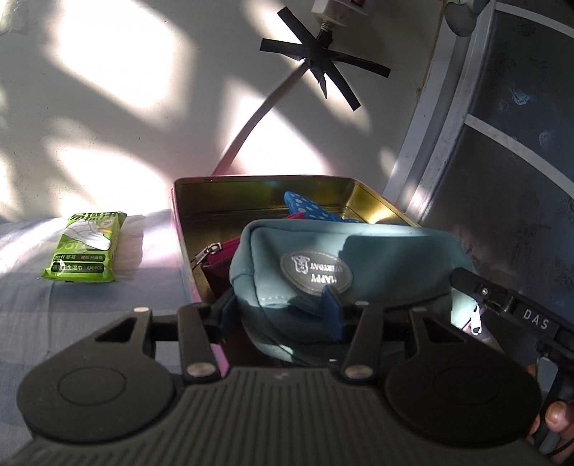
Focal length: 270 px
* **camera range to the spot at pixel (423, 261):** 18.9 centimeters
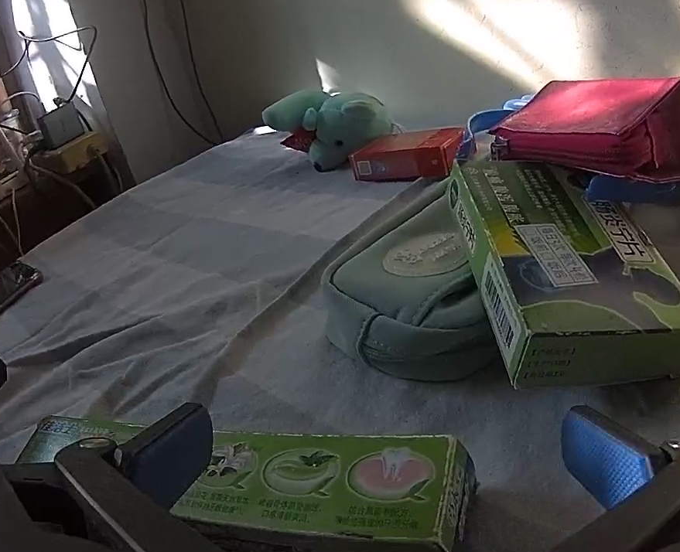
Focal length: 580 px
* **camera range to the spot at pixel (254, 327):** 31.4 centimeters
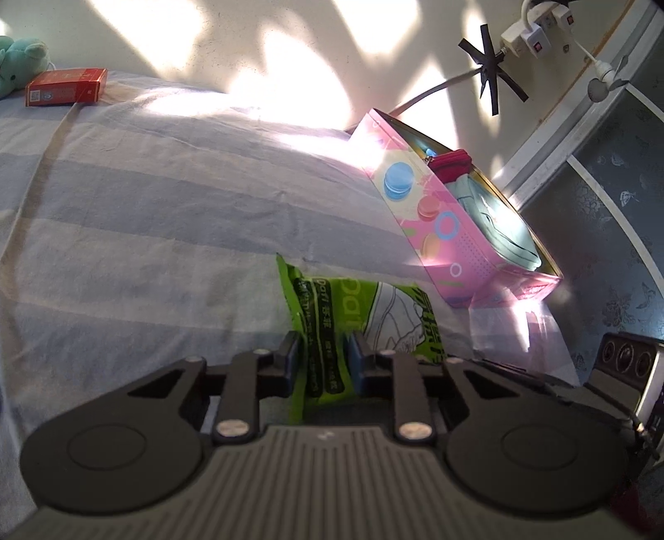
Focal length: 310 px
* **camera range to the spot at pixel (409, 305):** 18.9 centimeters
